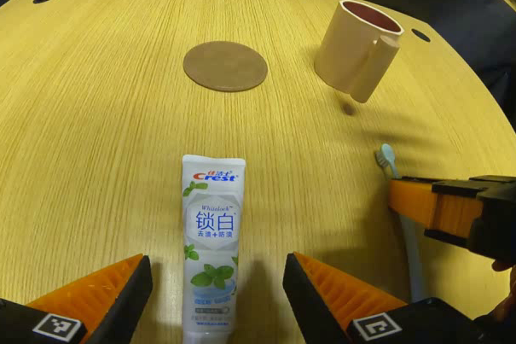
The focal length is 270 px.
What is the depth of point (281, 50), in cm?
31.7
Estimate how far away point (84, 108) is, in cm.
22.5
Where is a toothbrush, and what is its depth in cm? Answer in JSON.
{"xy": [386, 160], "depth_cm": 23.0}
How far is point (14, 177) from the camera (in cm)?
17.7
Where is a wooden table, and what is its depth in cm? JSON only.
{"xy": [20, 181], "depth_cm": 17.6}
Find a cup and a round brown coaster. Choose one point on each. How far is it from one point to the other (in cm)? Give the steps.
Cup: pixel (358, 47), depth ≈ 23.7 cm
Round brown coaster: pixel (225, 66), depth ≈ 28.1 cm
Offset in the image plane ≈ 13.9 cm
Depth offset = 28.1 - 23.7 = 4.4 cm
Total distance = √(offset in the image plane² + depth offset²) = √(13.9² + 4.4²) = 14.6 cm
